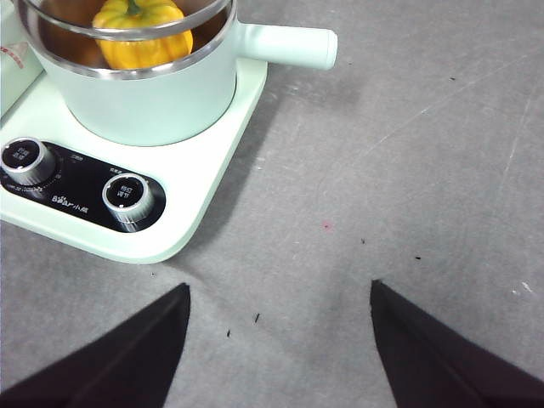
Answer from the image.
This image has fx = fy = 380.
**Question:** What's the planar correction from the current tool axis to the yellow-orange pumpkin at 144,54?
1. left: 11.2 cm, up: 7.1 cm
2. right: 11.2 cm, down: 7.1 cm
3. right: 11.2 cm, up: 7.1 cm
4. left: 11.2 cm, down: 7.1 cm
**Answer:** 1

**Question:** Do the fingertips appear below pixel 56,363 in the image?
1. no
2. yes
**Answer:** 1

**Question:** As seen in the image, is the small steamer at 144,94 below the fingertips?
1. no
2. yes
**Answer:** 1

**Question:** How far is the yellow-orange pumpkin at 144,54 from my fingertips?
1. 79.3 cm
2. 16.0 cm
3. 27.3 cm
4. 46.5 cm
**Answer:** 3

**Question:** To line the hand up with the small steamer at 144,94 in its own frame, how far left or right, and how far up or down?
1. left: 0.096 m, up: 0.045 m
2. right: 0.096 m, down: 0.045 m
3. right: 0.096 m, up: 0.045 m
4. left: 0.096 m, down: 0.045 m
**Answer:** 1

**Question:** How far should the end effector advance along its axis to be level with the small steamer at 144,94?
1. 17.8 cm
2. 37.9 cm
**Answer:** 1

